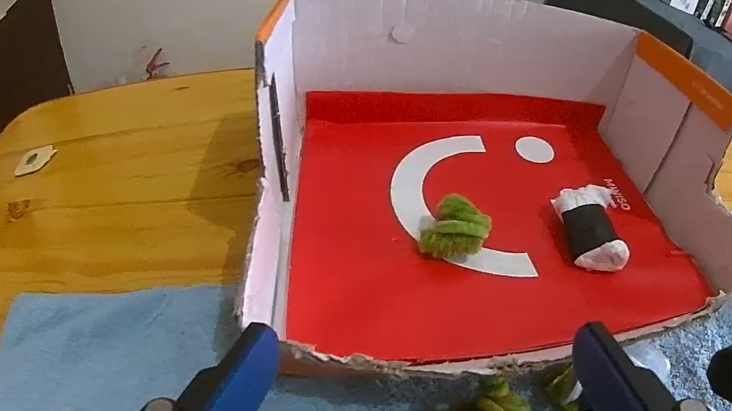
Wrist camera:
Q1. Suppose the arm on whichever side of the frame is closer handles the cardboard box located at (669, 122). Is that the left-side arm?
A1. no

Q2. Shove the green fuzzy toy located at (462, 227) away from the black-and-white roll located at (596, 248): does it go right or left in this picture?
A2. left

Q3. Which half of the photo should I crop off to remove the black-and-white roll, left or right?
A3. right

